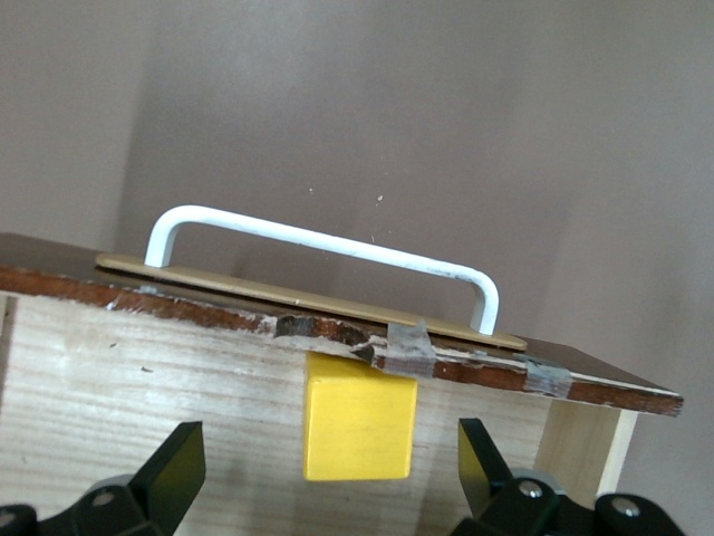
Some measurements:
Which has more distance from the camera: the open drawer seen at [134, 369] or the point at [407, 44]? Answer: point at [407, 44]
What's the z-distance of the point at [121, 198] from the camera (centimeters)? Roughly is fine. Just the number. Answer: 32
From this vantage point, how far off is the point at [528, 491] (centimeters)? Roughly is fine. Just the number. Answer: 10
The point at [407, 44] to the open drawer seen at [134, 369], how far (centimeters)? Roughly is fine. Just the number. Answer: 29
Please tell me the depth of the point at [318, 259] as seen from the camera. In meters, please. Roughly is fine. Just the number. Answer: 0.35
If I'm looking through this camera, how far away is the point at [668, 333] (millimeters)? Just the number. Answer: 401
